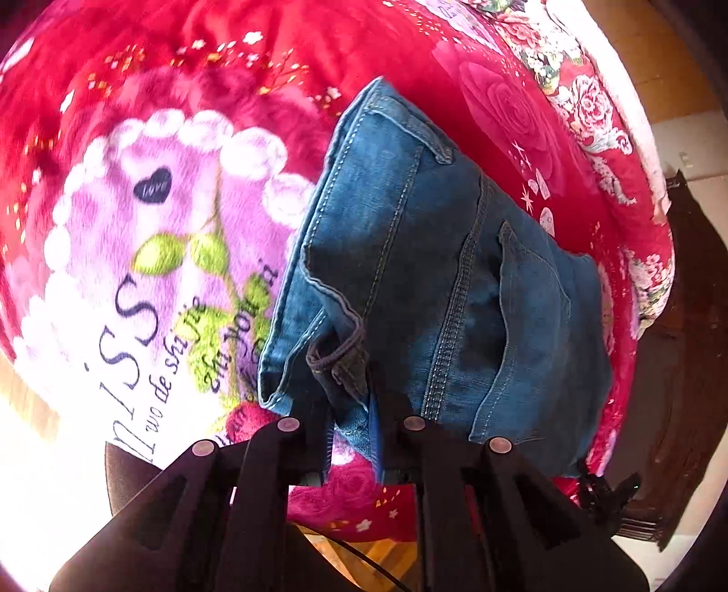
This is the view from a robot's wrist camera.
Prompt: What margin of depth does point (474, 93) have over point (220, 218)? Reply in plain English.
Response: Subtracting the depth of point (220, 218) from that of point (474, 93) gives 10.7 centimetres.

Prompt: What margin of depth does point (461, 325) have over point (144, 305)? Reply in plain English.
Response: Subtracting the depth of point (144, 305) from that of point (461, 325) gives 4.9 centimetres.

Prompt: What margin of depth does point (346, 85) have over point (316, 528)? Reply in plain English.
Response: Subtracting the depth of point (316, 528) from that of point (346, 85) gives 2.3 centimetres.

Prompt: Distance from point (461, 325) to point (316, 528)? Reply in plain English.
Response: Taking depth into account, point (316, 528) and point (461, 325) are 15.0 centimetres apart.

Prompt: Along the viewing direction, how far away is point (157, 463)? Reply in plain English.
Response: In this image, the depth of point (157, 463) is roughly 9.6 centimetres.

Prompt: Work out how far point (474, 93) is from point (157, 463). Reply in plain English.
Response: A string stretched from point (474, 93) to point (157, 463) would measure 39.5 centimetres.

